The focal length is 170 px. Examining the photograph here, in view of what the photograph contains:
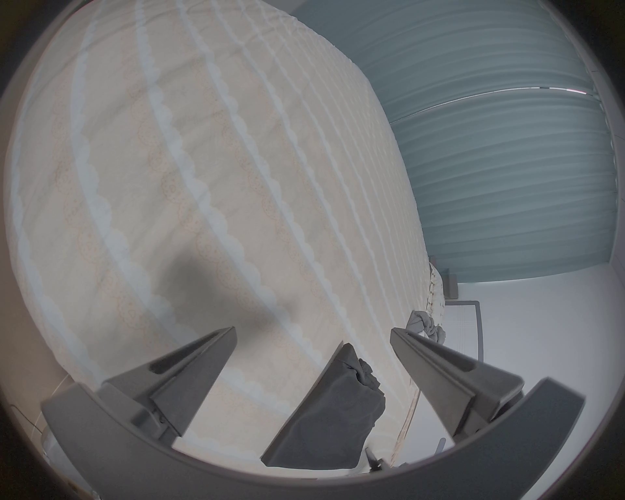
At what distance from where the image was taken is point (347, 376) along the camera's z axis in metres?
0.202

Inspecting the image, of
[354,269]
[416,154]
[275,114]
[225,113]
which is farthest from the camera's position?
[416,154]

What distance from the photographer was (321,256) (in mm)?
226

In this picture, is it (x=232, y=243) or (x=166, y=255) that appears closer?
(x=166, y=255)

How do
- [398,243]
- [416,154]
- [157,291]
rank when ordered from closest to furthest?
[157,291]
[398,243]
[416,154]

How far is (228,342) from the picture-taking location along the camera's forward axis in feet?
0.262

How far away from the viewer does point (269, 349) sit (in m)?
0.154

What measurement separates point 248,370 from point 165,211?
15.5cm

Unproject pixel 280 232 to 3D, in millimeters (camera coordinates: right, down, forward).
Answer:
(-34, -19, 181)

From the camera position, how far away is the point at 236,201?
146 mm

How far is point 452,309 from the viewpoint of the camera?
1229mm

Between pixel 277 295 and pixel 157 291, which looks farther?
pixel 277 295

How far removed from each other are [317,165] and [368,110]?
1.876ft

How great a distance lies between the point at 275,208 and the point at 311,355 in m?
0.184

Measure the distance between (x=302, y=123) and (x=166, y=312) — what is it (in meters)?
0.288

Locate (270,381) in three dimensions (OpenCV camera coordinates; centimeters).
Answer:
(-4.3, 13.8, 14.7)

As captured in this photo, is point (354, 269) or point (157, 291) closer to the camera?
point (157, 291)

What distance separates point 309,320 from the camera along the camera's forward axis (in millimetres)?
198

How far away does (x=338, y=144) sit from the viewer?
0.977ft

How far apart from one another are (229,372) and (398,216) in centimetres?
64.8

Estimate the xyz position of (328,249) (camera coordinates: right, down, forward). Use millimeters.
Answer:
(24, -1, 240)

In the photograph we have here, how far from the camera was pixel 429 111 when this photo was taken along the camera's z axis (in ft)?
2.943

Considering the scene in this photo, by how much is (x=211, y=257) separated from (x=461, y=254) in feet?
6.465
